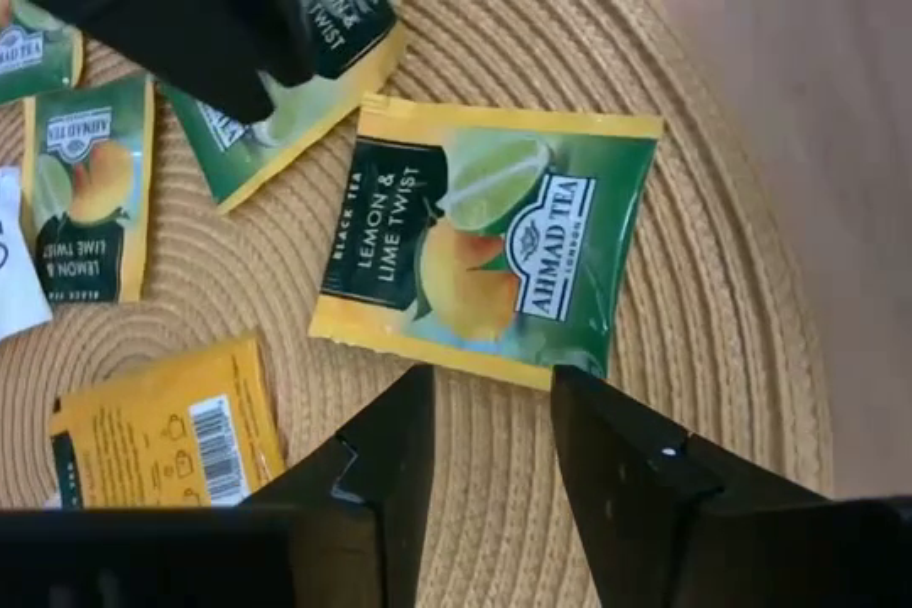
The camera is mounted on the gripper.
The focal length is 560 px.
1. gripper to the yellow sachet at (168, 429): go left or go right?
The answer is left.
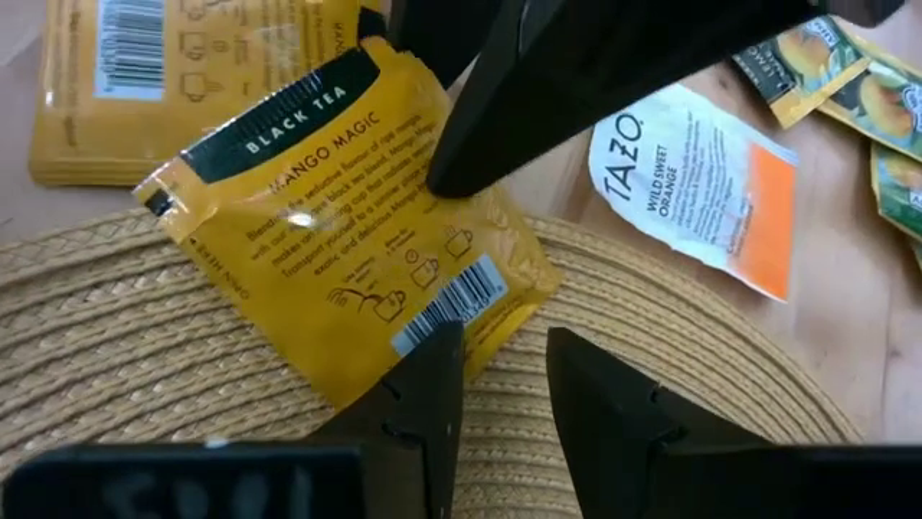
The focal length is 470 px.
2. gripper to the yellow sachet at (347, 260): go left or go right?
The answer is left.
